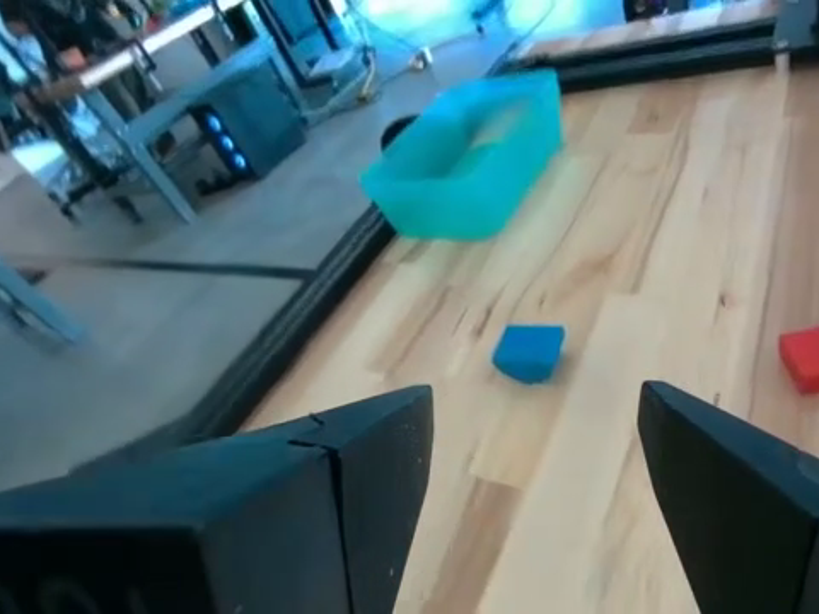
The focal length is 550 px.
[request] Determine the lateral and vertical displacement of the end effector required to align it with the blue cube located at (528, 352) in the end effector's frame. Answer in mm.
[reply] 16 right / 80 down
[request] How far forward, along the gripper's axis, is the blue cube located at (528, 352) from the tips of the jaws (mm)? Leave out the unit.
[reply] 207
